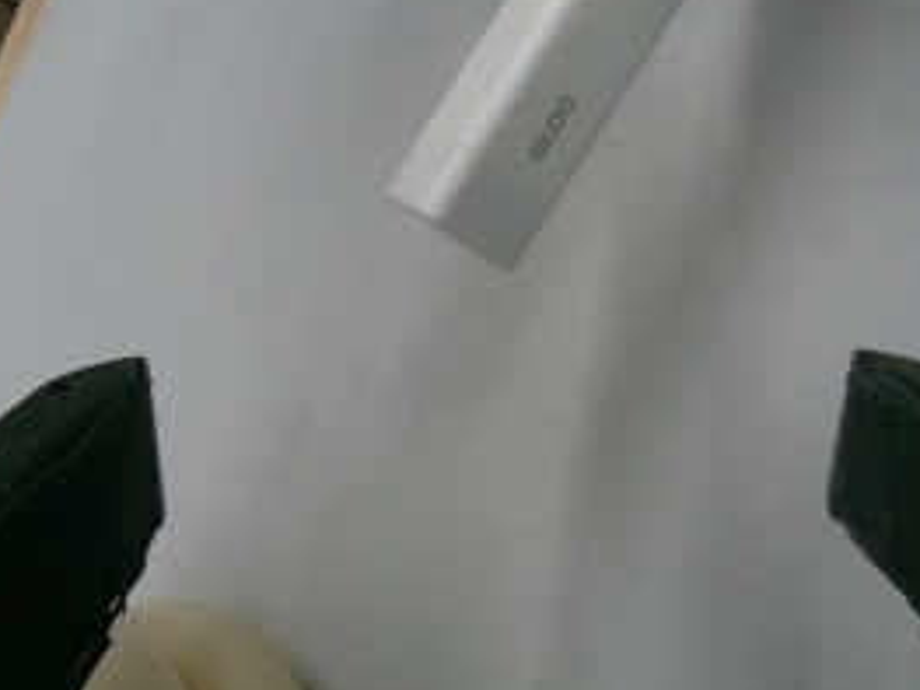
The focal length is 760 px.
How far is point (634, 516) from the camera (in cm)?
14.8
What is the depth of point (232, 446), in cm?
21.7
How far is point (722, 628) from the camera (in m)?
0.132
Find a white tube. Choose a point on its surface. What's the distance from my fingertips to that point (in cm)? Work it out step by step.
Where the fingertips would meet: pixel (481, 394), depth ≈ 11.4 cm
White tube: pixel (592, 1), depth ≈ 11.2 cm
Ahead = object depth − fingertip depth = 11.2 − 11.4 = -0.2 cm
Right of the fingertips ≈ 1.6 cm
Down from the fingertips ≈ -5.8 cm
Total distance = √(ahead² + right² + down²) = √((-0.2)² + 1.6² + (-5.8)²) = 6.0 cm
